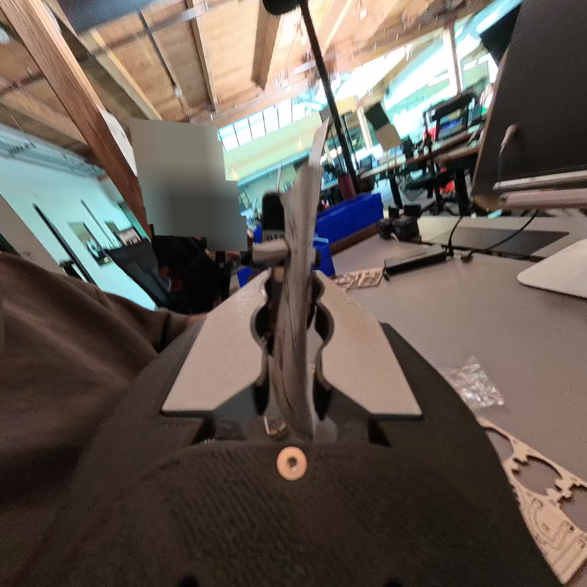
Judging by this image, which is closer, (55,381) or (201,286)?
(55,381)

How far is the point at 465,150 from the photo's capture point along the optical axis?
1.746 m

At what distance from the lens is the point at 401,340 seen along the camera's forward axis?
86 millimetres

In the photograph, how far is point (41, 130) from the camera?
3.841 m

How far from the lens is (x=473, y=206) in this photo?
87.25 inches

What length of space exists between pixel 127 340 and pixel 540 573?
1.322 feet

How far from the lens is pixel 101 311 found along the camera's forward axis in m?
0.327

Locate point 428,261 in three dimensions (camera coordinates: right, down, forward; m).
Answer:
(0.305, -0.073, 0.557)

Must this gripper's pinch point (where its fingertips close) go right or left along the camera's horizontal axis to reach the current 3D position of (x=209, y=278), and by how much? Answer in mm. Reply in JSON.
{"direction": "left", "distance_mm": 433}

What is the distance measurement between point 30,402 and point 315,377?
27.6cm

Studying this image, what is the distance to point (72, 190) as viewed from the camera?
434.2 cm

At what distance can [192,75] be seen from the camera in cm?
435.1

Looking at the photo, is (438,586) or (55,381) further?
(55,381)

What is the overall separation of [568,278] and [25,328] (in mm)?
665

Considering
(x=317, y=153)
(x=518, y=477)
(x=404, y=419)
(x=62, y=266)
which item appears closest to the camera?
(x=404, y=419)

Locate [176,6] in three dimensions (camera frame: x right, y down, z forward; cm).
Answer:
(-142.0, -347.9, 298.3)

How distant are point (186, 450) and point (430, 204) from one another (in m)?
3.251

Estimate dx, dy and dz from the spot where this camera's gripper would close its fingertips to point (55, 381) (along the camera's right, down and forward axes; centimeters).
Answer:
(-23.0, 10.0, 8.5)

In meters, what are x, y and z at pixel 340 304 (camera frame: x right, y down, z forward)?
(0.020, 0.004, 0.103)

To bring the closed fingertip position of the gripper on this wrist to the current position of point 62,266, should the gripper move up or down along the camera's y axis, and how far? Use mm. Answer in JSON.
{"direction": "up", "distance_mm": 72}

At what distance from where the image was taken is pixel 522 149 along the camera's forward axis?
12.63 inches

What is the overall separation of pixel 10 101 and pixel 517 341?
16.419ft

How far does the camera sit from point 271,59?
14.736 ft

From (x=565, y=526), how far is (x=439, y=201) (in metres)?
2.704

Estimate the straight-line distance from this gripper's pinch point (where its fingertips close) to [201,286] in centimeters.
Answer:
121.2

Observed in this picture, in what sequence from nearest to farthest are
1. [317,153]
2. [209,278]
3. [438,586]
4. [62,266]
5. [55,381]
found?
[438,586], [317,153], [55,381], [62,266], [209,278]

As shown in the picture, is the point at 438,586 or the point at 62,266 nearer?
the point at 438,586
